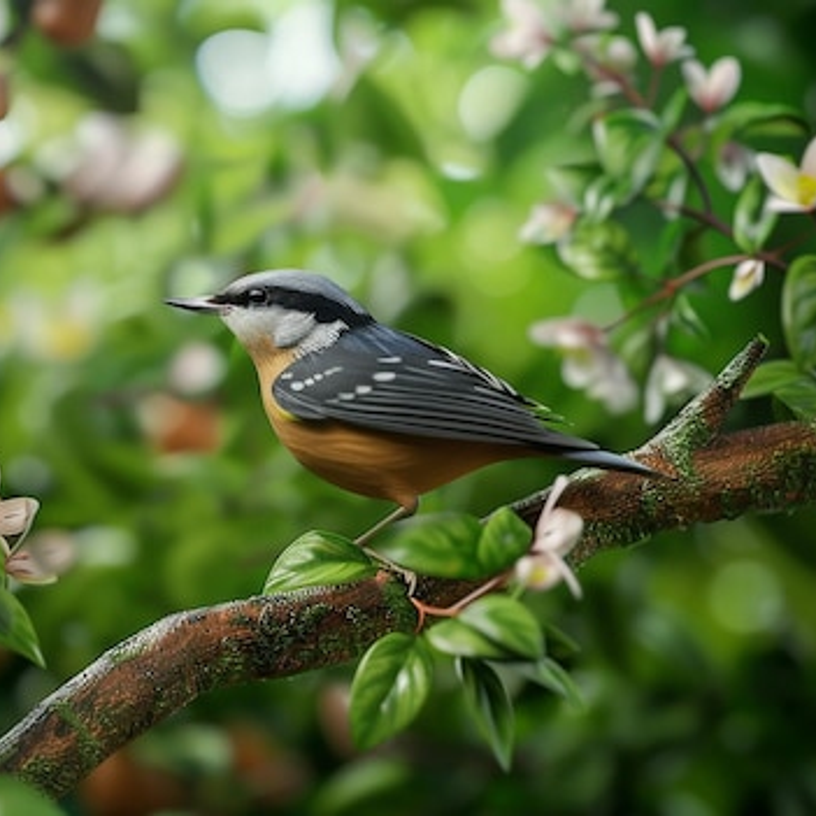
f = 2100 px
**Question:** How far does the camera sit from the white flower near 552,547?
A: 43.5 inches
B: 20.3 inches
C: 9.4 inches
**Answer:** B

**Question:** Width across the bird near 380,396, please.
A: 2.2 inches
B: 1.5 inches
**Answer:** A

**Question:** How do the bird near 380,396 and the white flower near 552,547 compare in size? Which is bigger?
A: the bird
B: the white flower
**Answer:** A

